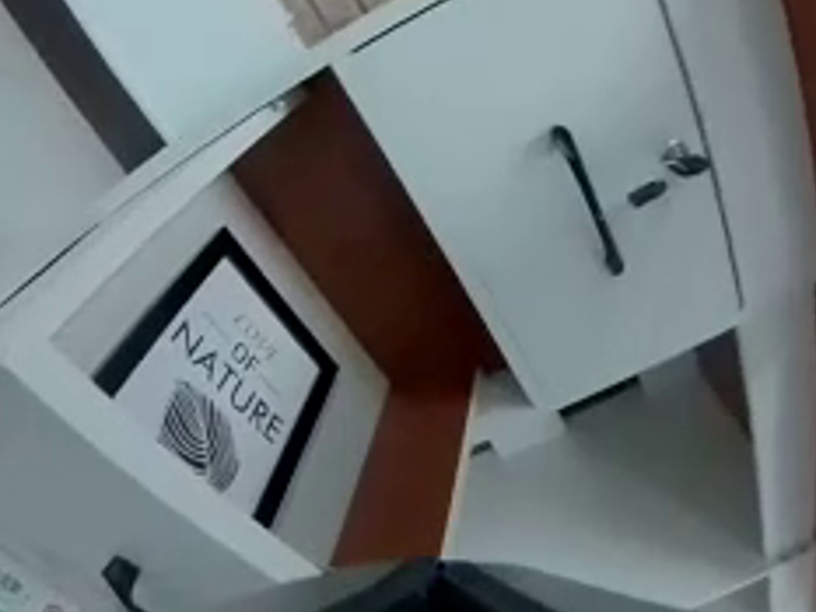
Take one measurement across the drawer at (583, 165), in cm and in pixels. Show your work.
Actual size ≈ 18.1 cm
Edge pixels: (440, 237), (694, 110)
Size in pixels = sqrt((694 - 440)^2 + (237 - 110)^2) = 284 px
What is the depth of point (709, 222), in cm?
34.0
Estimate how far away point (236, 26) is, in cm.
72.9
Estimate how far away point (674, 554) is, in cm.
71.8
